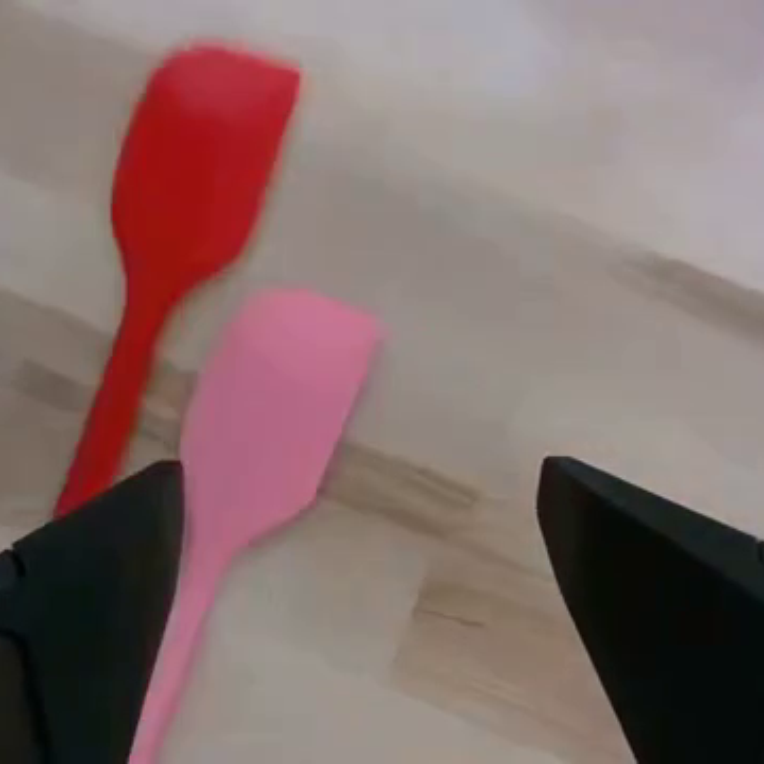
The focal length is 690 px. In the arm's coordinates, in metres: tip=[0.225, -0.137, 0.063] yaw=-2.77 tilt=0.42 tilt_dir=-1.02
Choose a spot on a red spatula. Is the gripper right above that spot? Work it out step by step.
Red spatula: pixel (215, 107)
Where the gripper would land: (375, 460)
Error right in the picture ≈ -0.041 m
Error up in the picture ≈ 0.092 m
Picture right, in the arm's axes = (cos(yaw), sin(yaw)) = (cos(-2.77), sin(-2.77)) = (-0.932, -0.363)
Picture up, in the arm's axes = (-sin(yaw), cos(yaw)) = (0.363, -0.932)
Move = error right × picture right + error up × picture up = -0.041 × (-0.932, -0.363) + 0.092 × (0.363, -0.932) = (0.072, -0.071) m
Target = tip + move = (0.225, -0.137) + (0.072, -0.071) = (0.297, -0.208) m
Distance to move = √(0.072² + (-0.071)²) = 0.101 m
Lined up (within 0.02 m)? 0.101 ≥ 0.02, so no
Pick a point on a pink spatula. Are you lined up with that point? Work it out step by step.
Pink spatula: pixel (281, 380)
Where the gripper would land: (375, 460)
Error right in the picture ≈ -0.024 m
Error up in the picture ≈ 0.020 m
Picture right, in the arm's axes = (cos(yaw), sin(yaw)) = (cos(-2.77), sin(-2.77)) = (-0.932, -0.363)
Picture up, in the arm's axes = (-sin(yaw), cos(yaw)) = (0.363, -0.932)
Move = error right × picture right + error up × picture up = -0.024 × (-0.932, -0.363) + 0.020 × (0.363, -0.932) = (0.030, -0.010) m
Target = tip + move = (0.225, -0.137) + (0.030, -0.010) = (0.255, -0.147) m
Distance to move = √(0.030² + (-0.010)²) = 0.032 m
Lined up (within 0.02 m)? 0.032 ≥ 0.02, so no
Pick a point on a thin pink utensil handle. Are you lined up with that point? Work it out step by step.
Thin pink utensil handle: pixel (204, 569)
Where the gripper would land: (375, 460)
Error right in the picture ≈ -0.044 m
Error up in the picture ≈ -0.028 m
Picture right, in the arm's axes = (cos(yaw), sin(yaw)) = (cos(-2.77), sin(-2.77)) = (-0.932, -0.363)
Picture up, in the arm's axes = (-sin(yaw), cos(yaw)) = (0.363, -0.932)
Move = error right × picture right + error up × picture up = -0.044 × (-0.932, -0.363) + (-0.028) × (0.363, -0.932) = (0.031, 0.042) m
Target = tip + move = (0.225, -0.137) + (0.031, 0.042) = (0.256, -0.095) m
Distance to move = √(0.031² + 0.042²) = 0.052 m
Lined up (within 0.02 m)? 0.052 ≥ 0.02, so no
